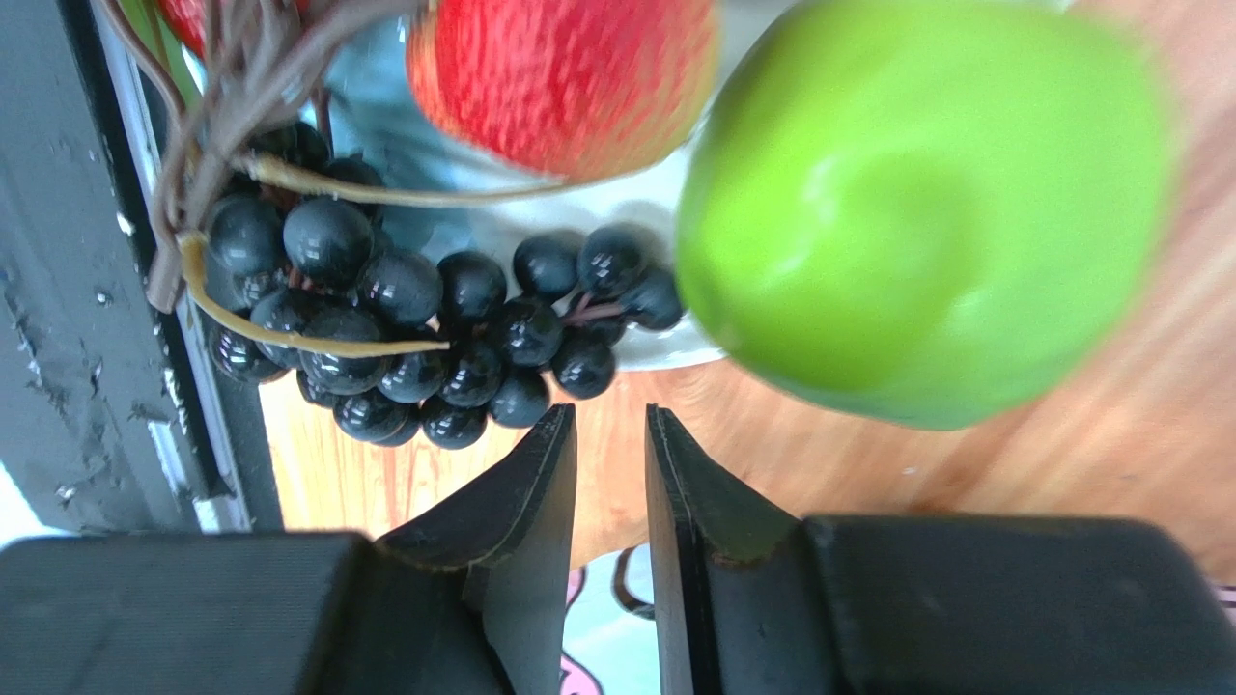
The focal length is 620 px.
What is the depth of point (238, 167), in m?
0.120
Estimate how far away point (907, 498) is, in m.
0.226
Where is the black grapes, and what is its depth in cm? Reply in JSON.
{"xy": [421, 333], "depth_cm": 14.5}
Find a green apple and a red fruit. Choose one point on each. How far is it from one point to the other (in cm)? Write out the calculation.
Green apple: pixel (928, 203), depth ≈ 8.5 cm
Red fruit: pixel (559, 72), depth ≈ 7.9 cm
Offset across the image ≈ 5.2 cm
Depth offset = 8.5 − 7.9 = 0.6 cm
Distance = √(offset across the image² + depth offset²) = √(5.2² + 0.6²) = 5.2 cm
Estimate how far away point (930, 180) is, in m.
0.084
